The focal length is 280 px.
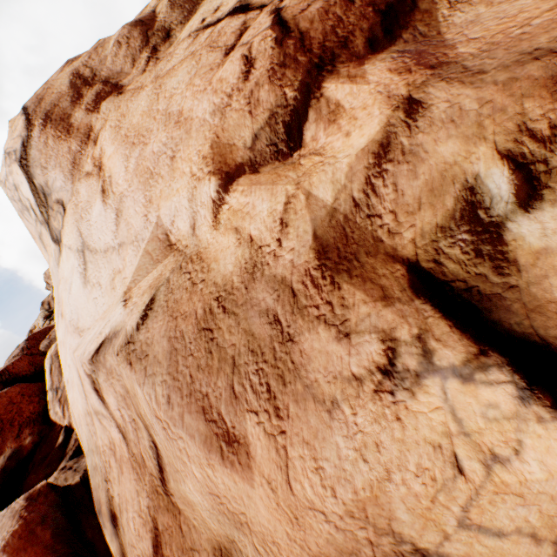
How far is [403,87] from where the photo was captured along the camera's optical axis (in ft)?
8.34

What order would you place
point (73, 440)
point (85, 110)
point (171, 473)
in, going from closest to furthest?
point (171, 473), point (85, 110), point (73, 440)

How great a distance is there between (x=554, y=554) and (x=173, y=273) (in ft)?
12.7

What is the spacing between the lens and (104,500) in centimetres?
403

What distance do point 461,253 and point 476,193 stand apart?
481 mm

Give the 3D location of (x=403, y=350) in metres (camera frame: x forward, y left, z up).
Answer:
(2.04, -0.92, -0.53)

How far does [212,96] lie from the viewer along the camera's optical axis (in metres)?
3.76

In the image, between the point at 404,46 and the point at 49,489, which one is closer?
the point at 404,46

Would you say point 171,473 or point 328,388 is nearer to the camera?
point 328,388

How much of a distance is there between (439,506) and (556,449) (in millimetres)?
758

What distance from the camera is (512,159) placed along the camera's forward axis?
206cm

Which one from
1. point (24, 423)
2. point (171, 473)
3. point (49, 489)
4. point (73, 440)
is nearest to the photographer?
point (171, 473)

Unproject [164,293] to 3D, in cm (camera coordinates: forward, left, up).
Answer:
(340, 140, -19)

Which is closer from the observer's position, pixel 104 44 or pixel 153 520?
pixel 153 520

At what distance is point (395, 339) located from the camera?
6.83 ft

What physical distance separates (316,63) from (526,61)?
2.08 m

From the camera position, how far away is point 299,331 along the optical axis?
8.00ft

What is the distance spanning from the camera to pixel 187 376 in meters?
2.79

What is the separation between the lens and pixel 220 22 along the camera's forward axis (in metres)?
5.18

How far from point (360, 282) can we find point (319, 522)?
1903 millimetres

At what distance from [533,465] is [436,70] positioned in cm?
305

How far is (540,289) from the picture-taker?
193 centimetres

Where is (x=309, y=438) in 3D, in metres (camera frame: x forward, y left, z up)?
(2.20, -0.24, -1.26)
